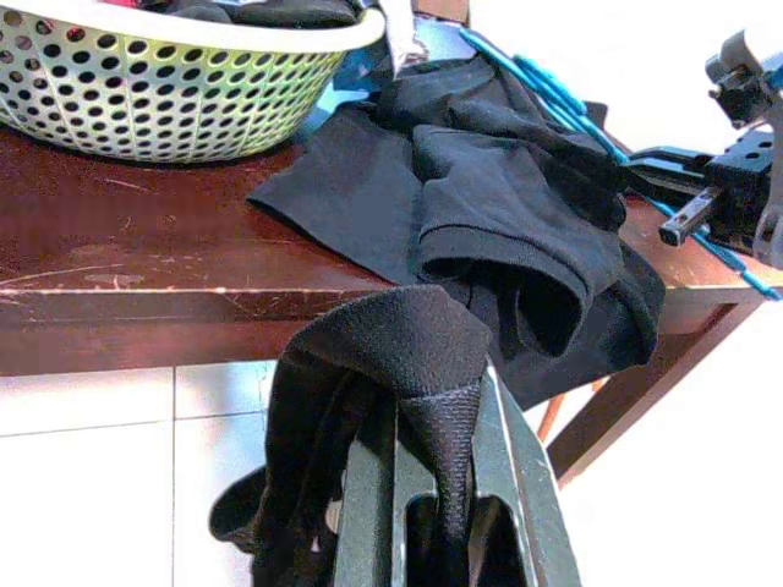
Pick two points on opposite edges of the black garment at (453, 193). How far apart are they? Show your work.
Physical size ≈ 28.4 cm
Endpoints: (341, 108), (653, 345)
Apparent size = √((653 - 341)² + (345 - 108)²) = 392 px
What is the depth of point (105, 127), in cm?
25.8
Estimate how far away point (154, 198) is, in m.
0.27
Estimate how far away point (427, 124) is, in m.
0.38
